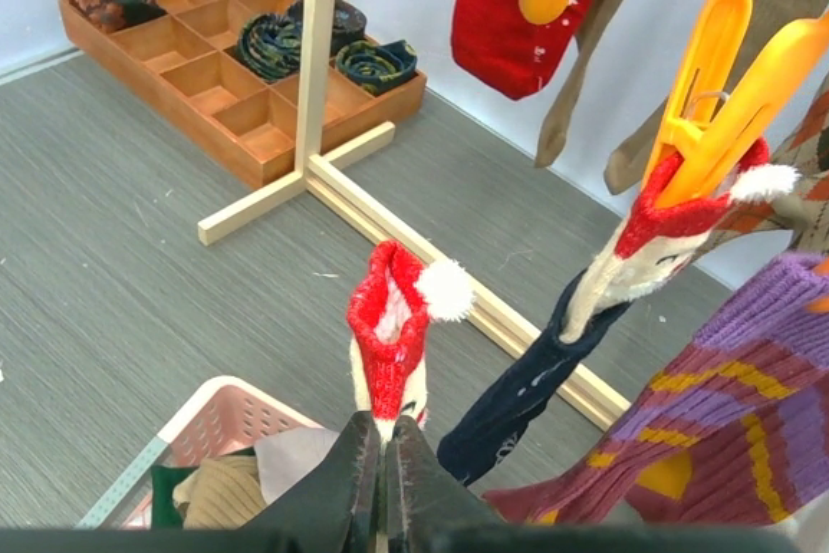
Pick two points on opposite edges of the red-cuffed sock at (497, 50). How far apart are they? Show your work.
True size ≈ 8.8 cm
Edges: (451, 50), (565, 50)
Size in pixels = 565 − 451 = 114 px
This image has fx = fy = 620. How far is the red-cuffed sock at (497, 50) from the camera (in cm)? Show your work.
Depth = focal length × true size ÷ size in pixels = 620 × 8.8 ÷ 114 = 47.9 cm
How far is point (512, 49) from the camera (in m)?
0.469
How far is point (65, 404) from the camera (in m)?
0.492
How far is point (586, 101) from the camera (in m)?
0.709
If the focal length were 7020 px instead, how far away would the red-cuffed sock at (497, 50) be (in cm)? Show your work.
Depth = focal length × true size ÷ size in pixels = 7020 × 8.8 ÷ 114 = 541.9 cm
